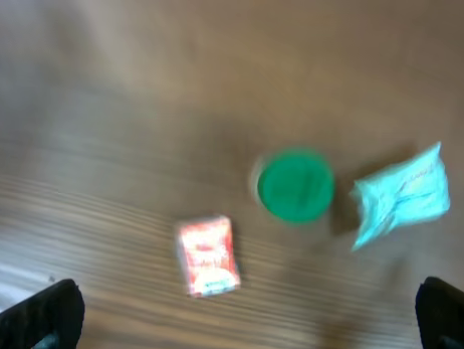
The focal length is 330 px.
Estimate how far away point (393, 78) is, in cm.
37.1
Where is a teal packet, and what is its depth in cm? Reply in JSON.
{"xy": [402, 196], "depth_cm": 34.5}
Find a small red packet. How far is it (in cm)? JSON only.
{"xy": [206, 255], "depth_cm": 32.1}
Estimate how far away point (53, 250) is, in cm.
32.9
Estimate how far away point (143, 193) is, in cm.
33.8
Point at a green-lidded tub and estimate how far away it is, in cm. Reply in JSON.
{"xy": [295, 185], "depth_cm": 27.4}
